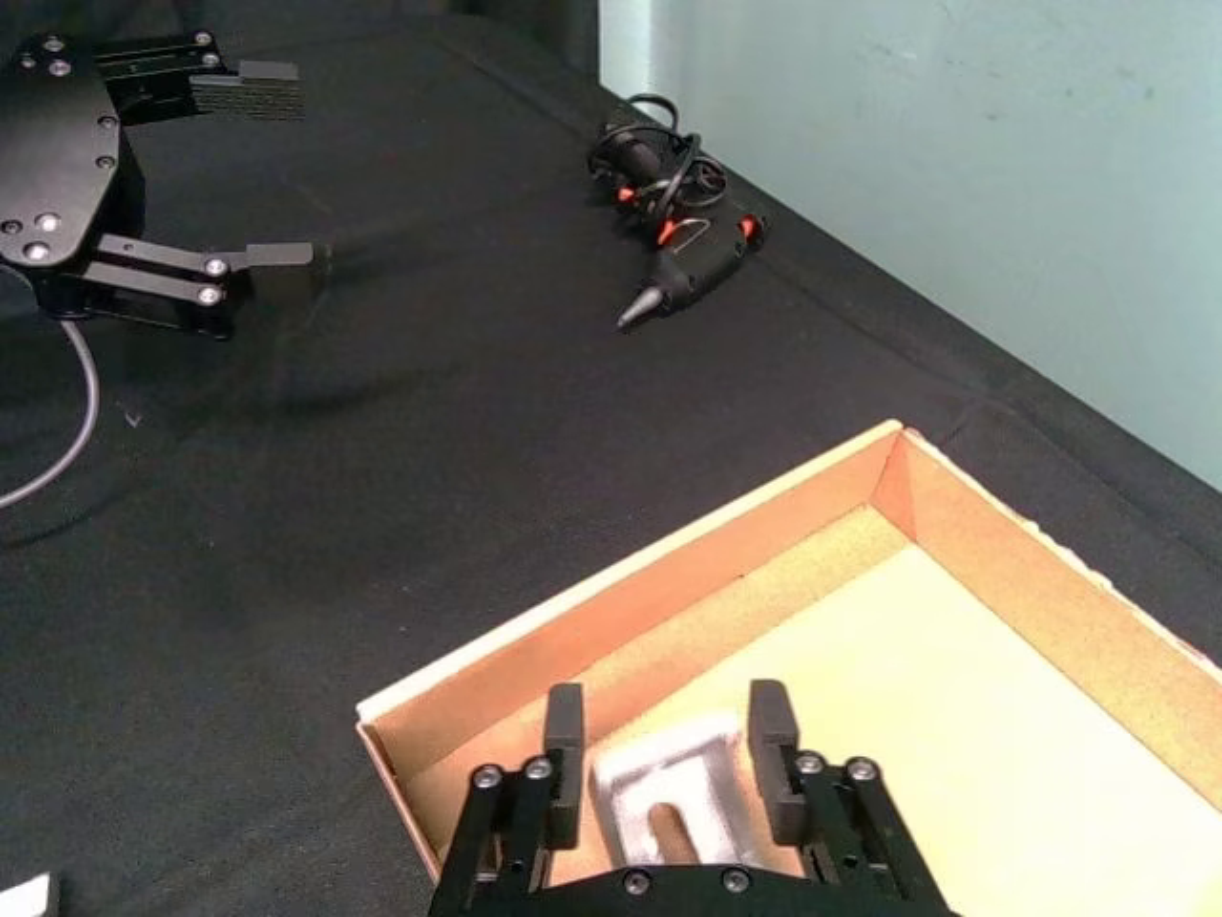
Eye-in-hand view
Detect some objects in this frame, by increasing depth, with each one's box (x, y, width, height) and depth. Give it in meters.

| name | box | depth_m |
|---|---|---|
| silver metal part | [472, 764, 30, 25] | 0.119 |
| silver metal part | [846, 758, 32, 23] | 0.120 |
| silver metal part | [794, 753, 31, 21] | 0.125 |
| silver metal part | [592, 714, 168, 151] | 0.211 |
| open cardboard box | [357, 422, 865, 495] | 0.228 |

